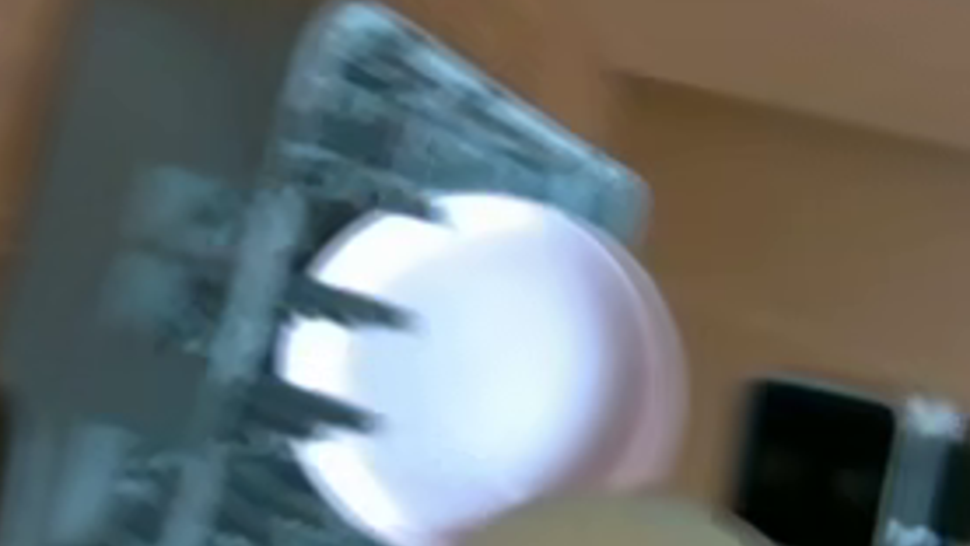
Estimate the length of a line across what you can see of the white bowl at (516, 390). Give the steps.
Real size ≈ 15.5 cm
Opposite edges: (351, 404), (660, 300)
Size in the image = sqrt((660 - 351)^2 + (404 - 300)^2) = 326 px
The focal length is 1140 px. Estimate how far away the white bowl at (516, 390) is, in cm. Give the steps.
Distance = focal length * real size / size in the image = 1140 * 15.5 / 326 = 54.2 cm
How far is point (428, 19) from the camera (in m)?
0.654
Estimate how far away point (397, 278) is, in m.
0.542
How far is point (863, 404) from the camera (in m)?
0.262
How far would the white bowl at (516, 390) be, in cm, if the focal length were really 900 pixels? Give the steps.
Distance = focal length * real size / size in the image = 900 * 15.5 / 326 = 42.8 cm
